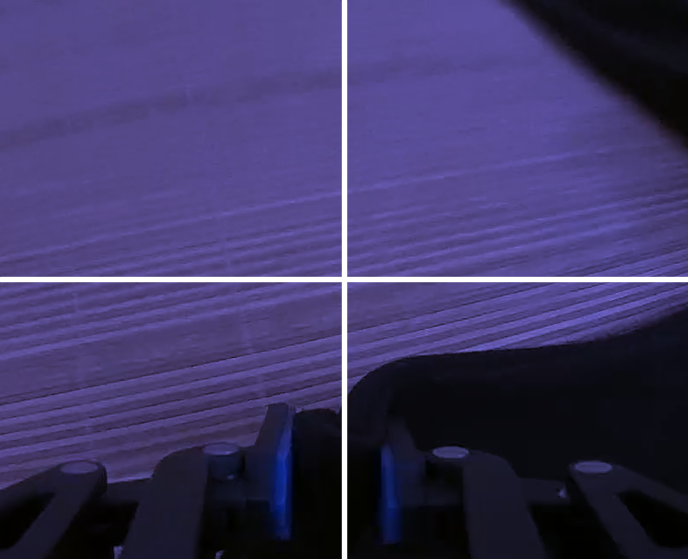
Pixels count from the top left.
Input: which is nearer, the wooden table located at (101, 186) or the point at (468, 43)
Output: The nearer one is the wooden table located at (101, 186).
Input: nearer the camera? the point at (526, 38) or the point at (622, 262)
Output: It looks like the point at (622, 262) is nearer.
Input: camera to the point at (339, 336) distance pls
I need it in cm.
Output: 23.8 cm, roughly.
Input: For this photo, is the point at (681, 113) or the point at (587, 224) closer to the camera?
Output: Closer: the point at (587, 224)
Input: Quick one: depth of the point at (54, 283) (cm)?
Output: About 24.1 cm from the camera.
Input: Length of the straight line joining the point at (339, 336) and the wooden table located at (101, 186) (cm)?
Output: Estimated: 12.5 cm.
